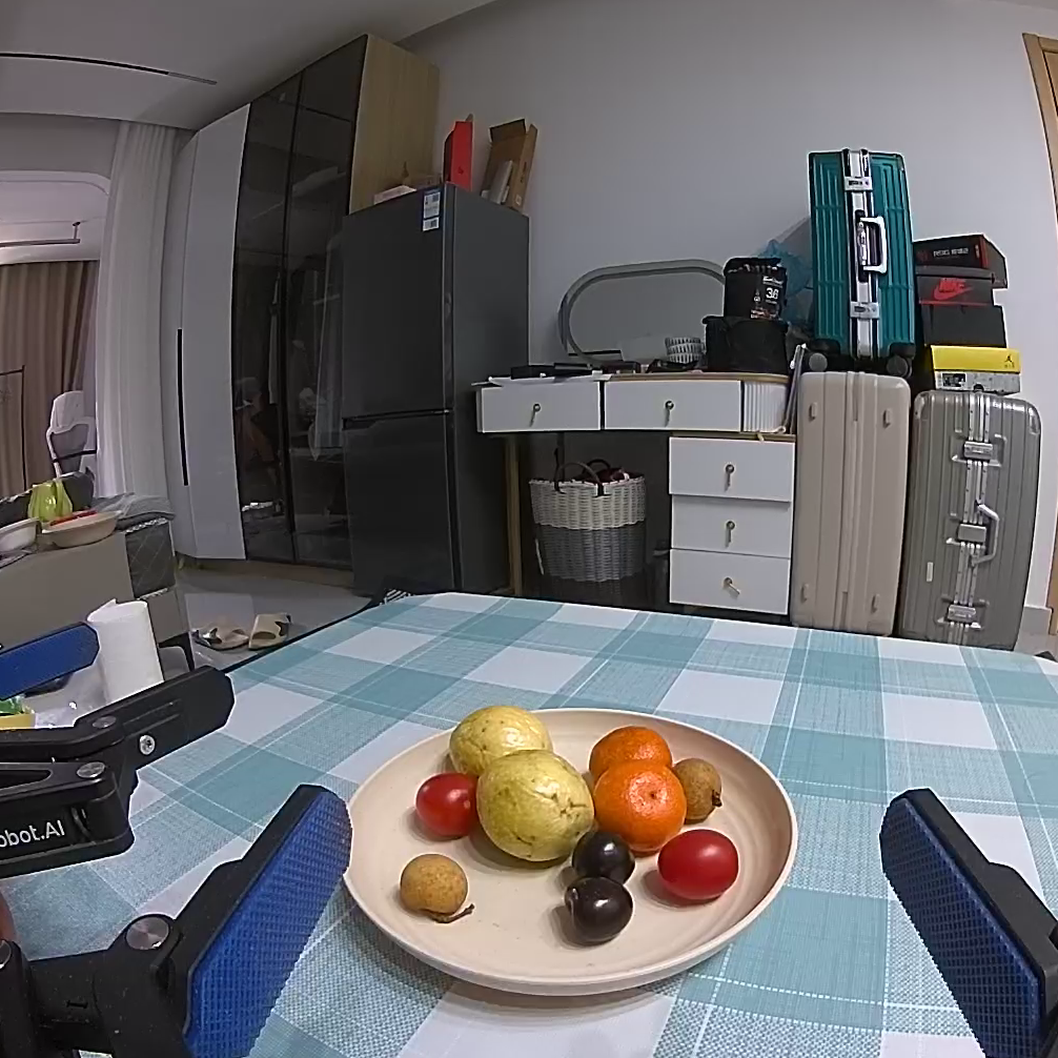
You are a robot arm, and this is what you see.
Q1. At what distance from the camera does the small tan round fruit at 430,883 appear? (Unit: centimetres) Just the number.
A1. 23.6

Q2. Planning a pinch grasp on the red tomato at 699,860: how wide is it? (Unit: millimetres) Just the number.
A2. 32

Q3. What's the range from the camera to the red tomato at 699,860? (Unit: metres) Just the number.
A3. 0.248

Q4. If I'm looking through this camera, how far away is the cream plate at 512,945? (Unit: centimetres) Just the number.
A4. 22.9

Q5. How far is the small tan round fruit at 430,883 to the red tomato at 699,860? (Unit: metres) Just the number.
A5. 0.109

